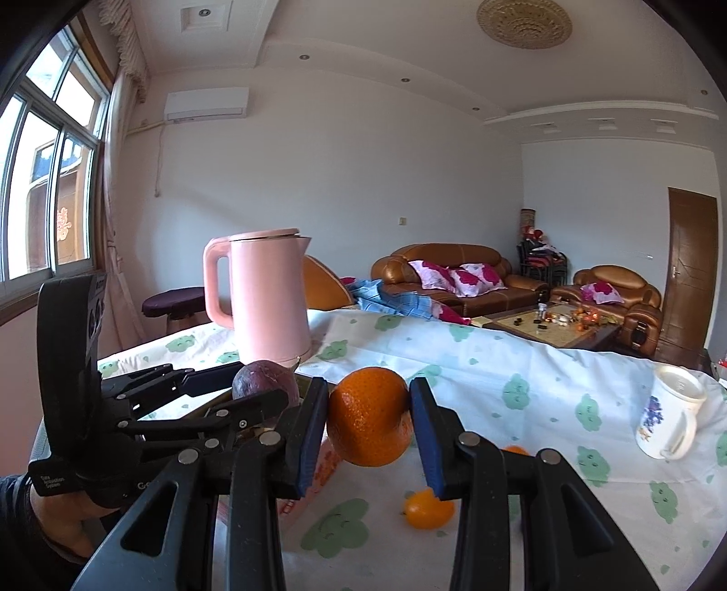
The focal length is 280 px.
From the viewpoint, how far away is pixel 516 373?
1.230ft

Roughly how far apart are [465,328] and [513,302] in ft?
8.514

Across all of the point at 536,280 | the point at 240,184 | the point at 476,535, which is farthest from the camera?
the point at 536,280

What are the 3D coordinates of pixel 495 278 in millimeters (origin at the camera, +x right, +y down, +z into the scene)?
(1497, -398, 2984)

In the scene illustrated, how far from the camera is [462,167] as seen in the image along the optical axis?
320.5cm

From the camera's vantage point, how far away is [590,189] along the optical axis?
9.153 ft

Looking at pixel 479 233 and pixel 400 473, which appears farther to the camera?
pixel 479 233

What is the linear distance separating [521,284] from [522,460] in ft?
11.750

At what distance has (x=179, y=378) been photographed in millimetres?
169

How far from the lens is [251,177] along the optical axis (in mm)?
2160

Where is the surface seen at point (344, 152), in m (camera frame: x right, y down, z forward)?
(-0.231, -1.625, 2.495)

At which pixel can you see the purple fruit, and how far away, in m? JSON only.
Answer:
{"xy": [266, 380], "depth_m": 0.174}

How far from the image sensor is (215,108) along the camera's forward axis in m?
1.689

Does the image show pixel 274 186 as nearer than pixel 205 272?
No

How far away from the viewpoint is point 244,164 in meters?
2.094

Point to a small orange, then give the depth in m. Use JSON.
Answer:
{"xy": [427, 509], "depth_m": 0.170}

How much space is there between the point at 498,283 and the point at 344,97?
2707 millimetres

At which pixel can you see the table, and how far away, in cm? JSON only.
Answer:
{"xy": [500, 364], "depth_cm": 39.4}

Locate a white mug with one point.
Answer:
(668, 418)

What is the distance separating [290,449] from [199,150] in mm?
2766

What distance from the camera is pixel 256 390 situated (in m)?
0.168
